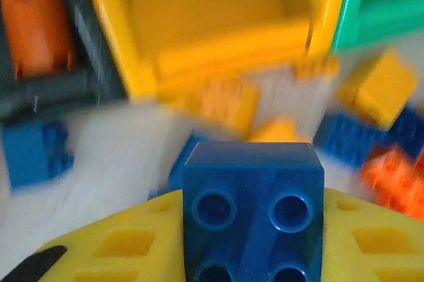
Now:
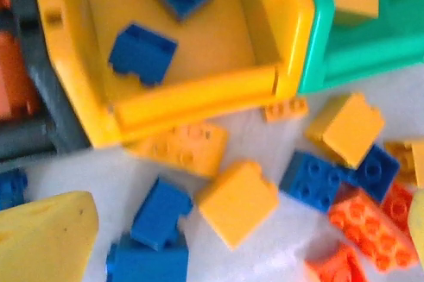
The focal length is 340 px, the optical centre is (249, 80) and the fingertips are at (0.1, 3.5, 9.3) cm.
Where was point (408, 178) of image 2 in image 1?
out of view
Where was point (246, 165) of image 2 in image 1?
[280, 121]
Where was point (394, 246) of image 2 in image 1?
out of view
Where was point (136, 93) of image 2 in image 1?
[172, 44]
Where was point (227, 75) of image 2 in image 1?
[262, 29]
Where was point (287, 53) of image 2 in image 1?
[322, 3]
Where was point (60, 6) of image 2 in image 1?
out of view
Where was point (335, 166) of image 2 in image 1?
[367, 128]
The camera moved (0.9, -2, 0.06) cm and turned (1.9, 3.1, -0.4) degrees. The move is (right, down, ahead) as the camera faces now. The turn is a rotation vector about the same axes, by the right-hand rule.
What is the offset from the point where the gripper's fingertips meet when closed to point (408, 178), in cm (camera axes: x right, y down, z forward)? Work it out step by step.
Match in image 1: out of view, so can't triangulate
Estimated depth ≈ 23.9 cm
Right of the camera ≈ 11.3 cm
Down from the camera ≈ 7.0 cm
Offset = (right, down, depth) - fingertips = (11.3, 7.0, 23.9) - (0.1, 3.5, 9.3) = (11.2, 3.5, 14.6) cm
Would the fingertips close on that exact spot? no
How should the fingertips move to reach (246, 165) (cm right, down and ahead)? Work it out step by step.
Match in image 1: (280, 121)
Lens distortion: small
With the camera's turn undone = (280, 121) rotated by (-1.9, -3.1, 0.4) degrees = (261, 132)
Shift in y = 132 - 165 = -33 px
Pixels from centre = 132 - 80 = 52 px
Depth = (focal length * move down - pixels from centre * move ahead) / shift = (340 * (-2) - 52 * 0.06) / (-33) = (-680 - 3.12) / (-33) = -683.12 / (-33) = 20.7 cm
Right of the camera = (x - centre x) * depth / focal length = (246 - 249) * 20.7 / 340 = -0.2 cm
Down from the camera = (y - centre y) * depth / focal length = (165 - 80) * 20.7 / 340 = 5.2 cm
Offset = (right, down, depth) - fingertips = (-0.2, 5.2, 20.7) - (0.1, 3.5, 9.3) = (-0.3, 1.7, 11.4) cm
Would the fingertips close on that exact spot? no
